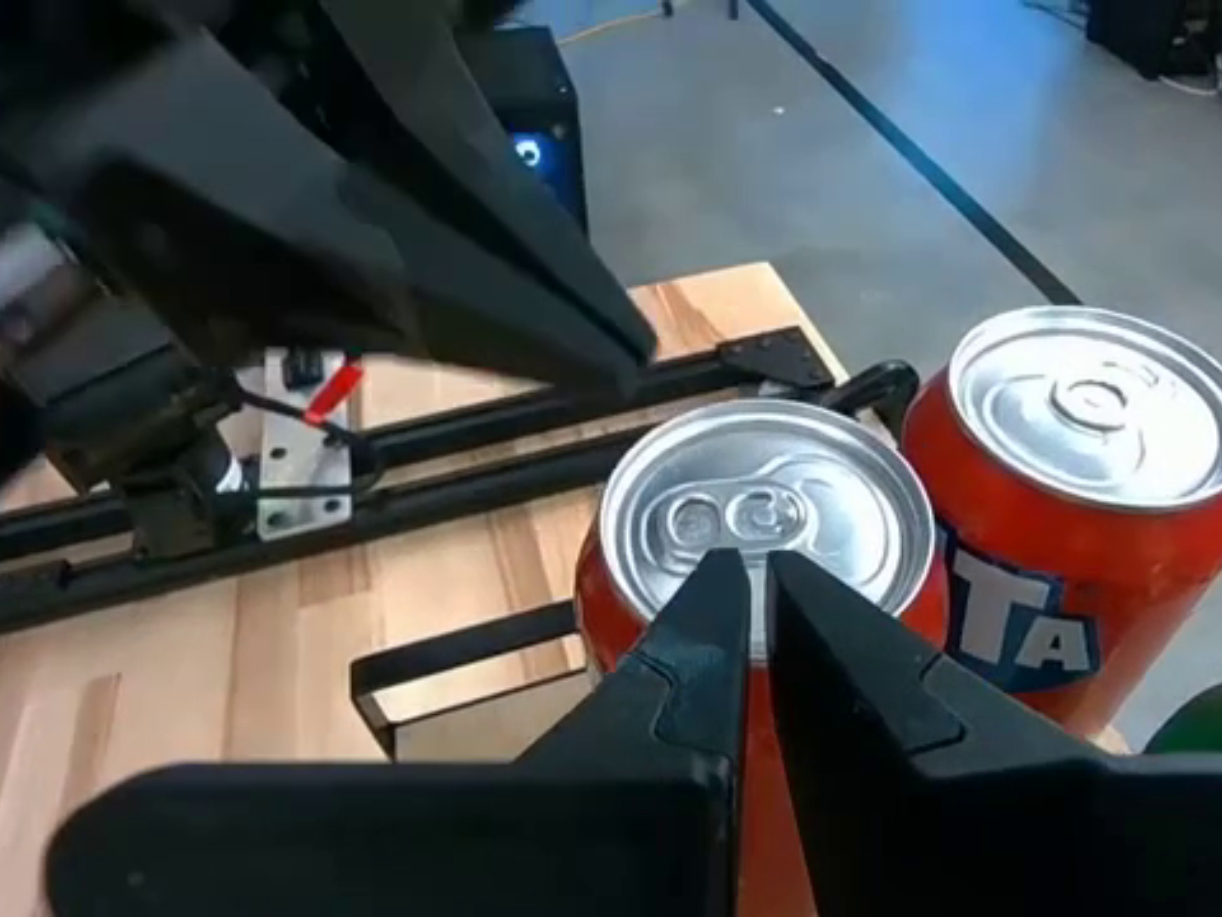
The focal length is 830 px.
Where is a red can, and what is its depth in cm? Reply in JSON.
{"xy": [1080, 441], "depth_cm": 14.5}
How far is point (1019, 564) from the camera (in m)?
0.14
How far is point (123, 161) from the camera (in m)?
0.10
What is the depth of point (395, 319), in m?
0.13
